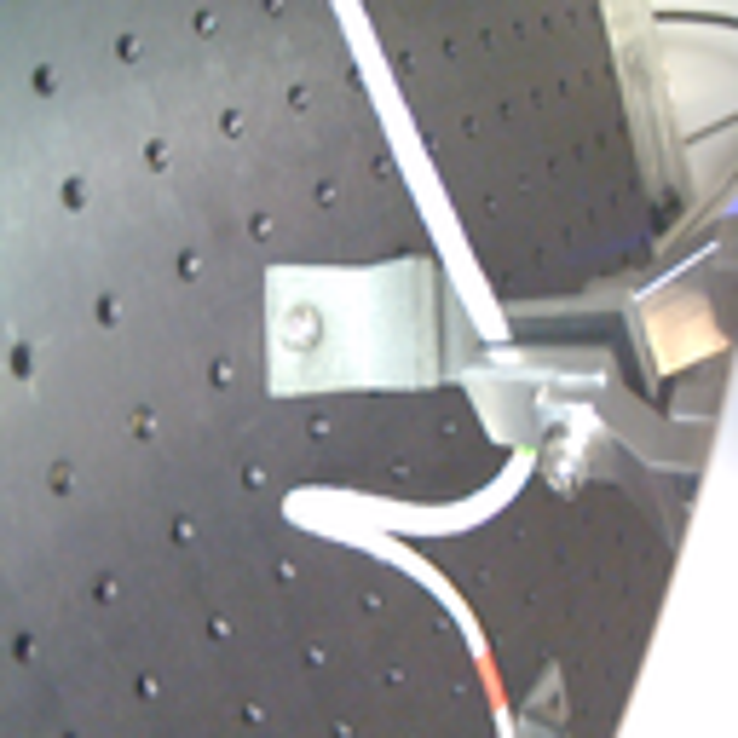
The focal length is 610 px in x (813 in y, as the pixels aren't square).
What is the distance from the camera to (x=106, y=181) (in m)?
0.145

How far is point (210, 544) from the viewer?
16.2 centimetres

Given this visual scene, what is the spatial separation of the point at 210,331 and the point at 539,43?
186 mm

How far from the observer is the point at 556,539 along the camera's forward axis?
258mm

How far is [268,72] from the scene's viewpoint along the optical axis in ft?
0.570

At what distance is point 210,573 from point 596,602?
0.204m

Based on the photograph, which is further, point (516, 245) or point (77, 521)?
point (516, 245)

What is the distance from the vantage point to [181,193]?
0.517 ft

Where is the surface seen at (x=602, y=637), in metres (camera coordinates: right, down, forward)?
(0.123, 0.104, 0.285)

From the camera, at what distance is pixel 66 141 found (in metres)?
0.138

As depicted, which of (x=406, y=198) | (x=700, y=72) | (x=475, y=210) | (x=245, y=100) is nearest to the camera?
(x=245, y=100)

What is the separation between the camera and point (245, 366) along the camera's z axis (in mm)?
169

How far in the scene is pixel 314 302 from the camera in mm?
180

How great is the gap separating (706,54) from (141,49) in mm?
1018

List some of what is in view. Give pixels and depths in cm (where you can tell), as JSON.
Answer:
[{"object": "cable", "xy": [406, 147]}, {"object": "clip", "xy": [348, 325], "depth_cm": 18.8}]

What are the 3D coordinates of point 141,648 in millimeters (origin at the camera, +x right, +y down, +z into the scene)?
(-60, 57, 149)

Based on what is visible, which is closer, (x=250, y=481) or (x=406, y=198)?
(x=250, y=481)

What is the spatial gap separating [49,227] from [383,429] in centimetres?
11.3
